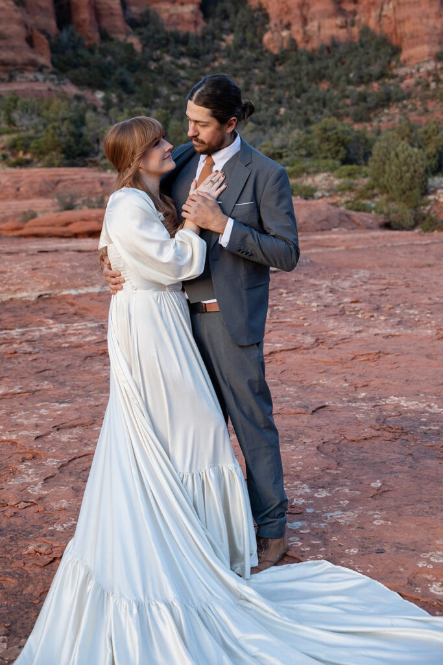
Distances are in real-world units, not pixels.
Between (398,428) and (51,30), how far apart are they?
49868mm

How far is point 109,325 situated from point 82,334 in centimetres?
402

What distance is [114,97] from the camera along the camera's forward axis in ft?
133

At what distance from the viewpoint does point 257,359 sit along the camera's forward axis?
2.40m

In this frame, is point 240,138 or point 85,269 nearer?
point 240,138

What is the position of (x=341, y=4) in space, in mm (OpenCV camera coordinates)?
(10606, -28923, 56781)

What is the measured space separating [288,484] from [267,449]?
851mm

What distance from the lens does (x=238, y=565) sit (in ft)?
7.54

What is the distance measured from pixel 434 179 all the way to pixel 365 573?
17.6 meters

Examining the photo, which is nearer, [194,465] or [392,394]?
[194,465]

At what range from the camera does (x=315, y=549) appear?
2.58m

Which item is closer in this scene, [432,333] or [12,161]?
[432,333]

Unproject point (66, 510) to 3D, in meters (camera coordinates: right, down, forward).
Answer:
(-0.72, 0.82, 2.98)

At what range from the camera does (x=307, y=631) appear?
2.00 metres

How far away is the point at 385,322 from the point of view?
6.52 m

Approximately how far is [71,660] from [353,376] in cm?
350

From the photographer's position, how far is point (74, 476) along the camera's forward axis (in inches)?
131

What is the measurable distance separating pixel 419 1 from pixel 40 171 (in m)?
45.7

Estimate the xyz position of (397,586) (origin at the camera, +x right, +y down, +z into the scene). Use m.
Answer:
(0.63, 0.91, 2.29)

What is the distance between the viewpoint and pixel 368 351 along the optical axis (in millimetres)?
5559

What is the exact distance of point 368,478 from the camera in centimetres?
321

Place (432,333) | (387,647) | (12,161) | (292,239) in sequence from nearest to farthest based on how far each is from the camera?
1. (387,647)
2. (292,239)
3. (432,333)
4. (12,161)

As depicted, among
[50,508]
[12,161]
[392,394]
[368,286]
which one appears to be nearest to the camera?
[50,508]
